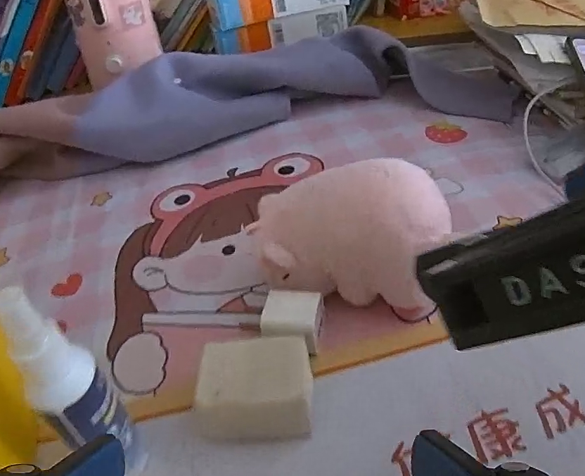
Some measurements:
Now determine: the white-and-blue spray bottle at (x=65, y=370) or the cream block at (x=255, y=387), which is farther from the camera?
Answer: the cream block
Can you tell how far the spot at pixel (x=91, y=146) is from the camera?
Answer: approx. 0.433 metres
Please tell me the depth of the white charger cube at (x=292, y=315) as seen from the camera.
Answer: approx. 0.262 metres
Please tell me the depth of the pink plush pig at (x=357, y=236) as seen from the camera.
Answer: approx. 0.260 metres
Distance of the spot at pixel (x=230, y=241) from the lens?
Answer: approx. 0.357 metres
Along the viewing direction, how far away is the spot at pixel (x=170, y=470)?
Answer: approx. 0.226 metres
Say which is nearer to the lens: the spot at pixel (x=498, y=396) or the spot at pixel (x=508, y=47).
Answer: the spot at pixel (x=498, y=396)
